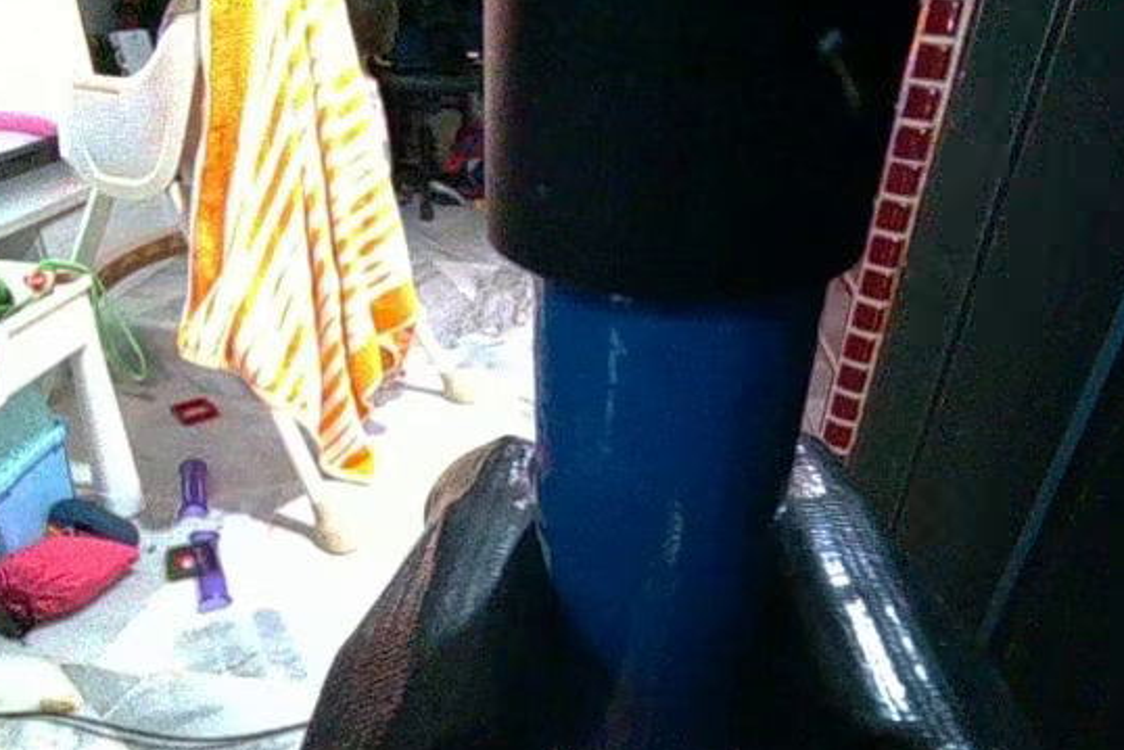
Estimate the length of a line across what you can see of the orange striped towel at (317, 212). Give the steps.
True size ≈ 32.7 cm
Edge pixels: (186, 208), (399, 215)
Size in pixels = √((399 - 186)² + (215 - 208)²) = 213 px
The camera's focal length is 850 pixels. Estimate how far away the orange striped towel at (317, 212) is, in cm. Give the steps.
Depth = focal length × true size / size in pixels = 850 × 32.7 / 213 = 130.5 cm
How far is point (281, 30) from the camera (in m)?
1.158
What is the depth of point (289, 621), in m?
1.191
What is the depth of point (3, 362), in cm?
105.6
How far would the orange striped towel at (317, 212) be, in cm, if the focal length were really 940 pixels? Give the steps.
Depth = focal length × true size / size in pixels = 940 × 32.7 / 213 = 144.3 cm
